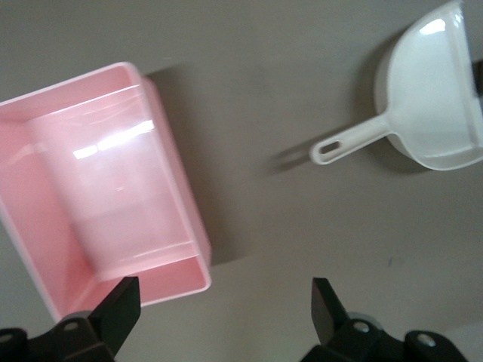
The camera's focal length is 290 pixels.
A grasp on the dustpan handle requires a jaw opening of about 31 mm.
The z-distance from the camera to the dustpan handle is 405 mm.
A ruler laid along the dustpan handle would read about 120 mm.
